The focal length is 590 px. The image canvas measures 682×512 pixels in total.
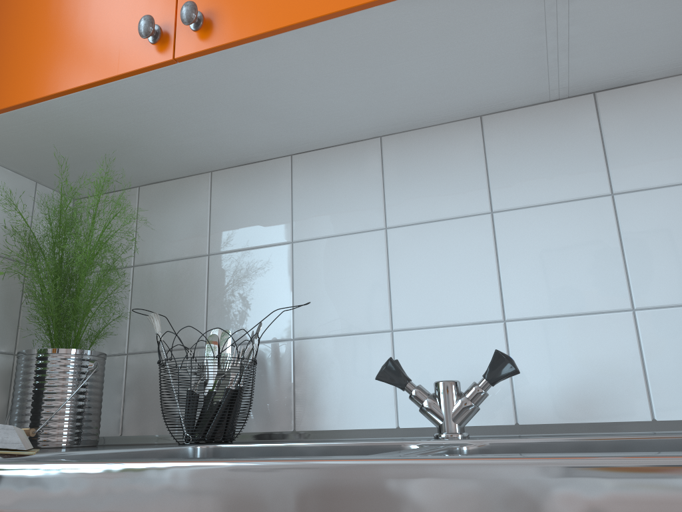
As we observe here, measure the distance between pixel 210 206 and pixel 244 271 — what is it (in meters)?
0.17

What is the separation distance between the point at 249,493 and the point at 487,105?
86cm

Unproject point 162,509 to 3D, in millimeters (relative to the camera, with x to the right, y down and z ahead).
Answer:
(-94, 151, 345)

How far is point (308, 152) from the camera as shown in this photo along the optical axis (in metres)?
1.17

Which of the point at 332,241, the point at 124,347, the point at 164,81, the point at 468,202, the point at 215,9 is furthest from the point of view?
the point at 124,347

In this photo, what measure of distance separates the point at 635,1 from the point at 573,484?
738 millimetres

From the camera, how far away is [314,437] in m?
1.01

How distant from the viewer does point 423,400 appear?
2.75 feet

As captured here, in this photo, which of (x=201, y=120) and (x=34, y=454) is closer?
(x=34, y=454)

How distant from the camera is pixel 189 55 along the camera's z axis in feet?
2.86

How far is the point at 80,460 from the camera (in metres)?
0.39

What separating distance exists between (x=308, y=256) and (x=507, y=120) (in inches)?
17.0

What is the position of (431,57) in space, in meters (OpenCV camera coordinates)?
(0.16, -0.29, 0.89)

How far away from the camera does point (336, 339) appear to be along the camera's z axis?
41.2 inches

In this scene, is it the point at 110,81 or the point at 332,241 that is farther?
the point at 332,241

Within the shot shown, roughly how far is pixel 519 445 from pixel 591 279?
12.5 inches

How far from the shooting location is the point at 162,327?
3.92 ft

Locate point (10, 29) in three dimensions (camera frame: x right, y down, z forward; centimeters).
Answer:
(-55, -39, 105)

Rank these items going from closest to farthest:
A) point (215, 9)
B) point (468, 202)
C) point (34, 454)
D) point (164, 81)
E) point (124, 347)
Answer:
point (34, 454), point (215, 9), point (164, 81), point (468, 202), point (124, 347)

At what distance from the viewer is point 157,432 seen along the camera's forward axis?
3.72ft

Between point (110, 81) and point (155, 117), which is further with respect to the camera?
point (155, 117)

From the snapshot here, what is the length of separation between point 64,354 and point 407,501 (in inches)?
34.4

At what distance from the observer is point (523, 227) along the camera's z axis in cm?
98
